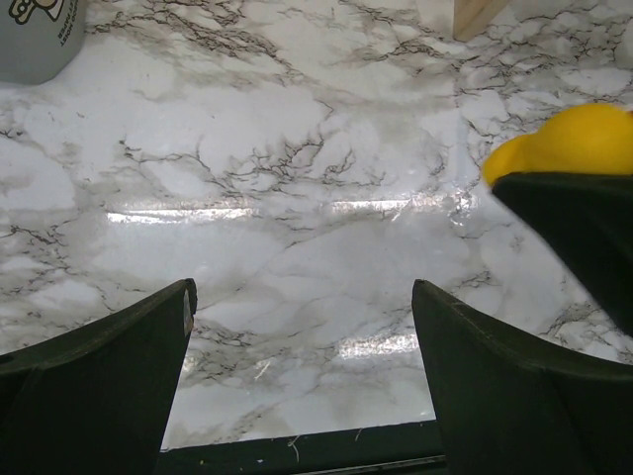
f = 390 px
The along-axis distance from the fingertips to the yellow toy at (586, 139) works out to 39 mm.
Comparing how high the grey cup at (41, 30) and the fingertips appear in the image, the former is higher.
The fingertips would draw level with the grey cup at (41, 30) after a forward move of 166 mm.
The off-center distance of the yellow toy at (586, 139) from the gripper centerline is 106 mm to the right.
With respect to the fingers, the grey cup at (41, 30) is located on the left.
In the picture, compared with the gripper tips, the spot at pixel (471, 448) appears lower.
